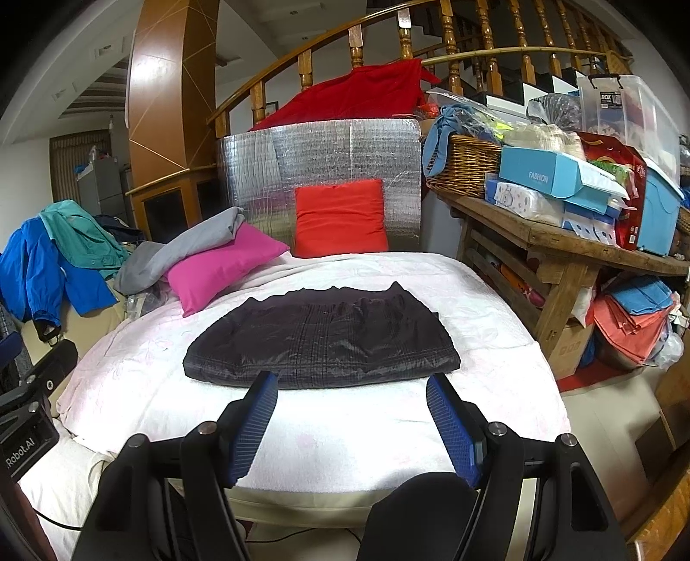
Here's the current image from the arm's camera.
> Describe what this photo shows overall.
Black robot arms with blue-lined gripper fingers reach over a padded surface covered with a white cloth, where a dark folded garment is laid out. Cushions and clothes are piled around it, and a wooden table on the right is loaded with boxes and bags. A staircase with a wooden banister curves up behind.
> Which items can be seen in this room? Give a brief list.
Cushions, clothes, a wicker basket, boxes, a wooden table, a staircase, robot grippers
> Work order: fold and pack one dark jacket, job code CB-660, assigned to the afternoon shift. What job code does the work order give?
The job code is CB-660.
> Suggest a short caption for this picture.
Robot grippers facing a folded black garment
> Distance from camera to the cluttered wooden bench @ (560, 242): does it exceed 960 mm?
no
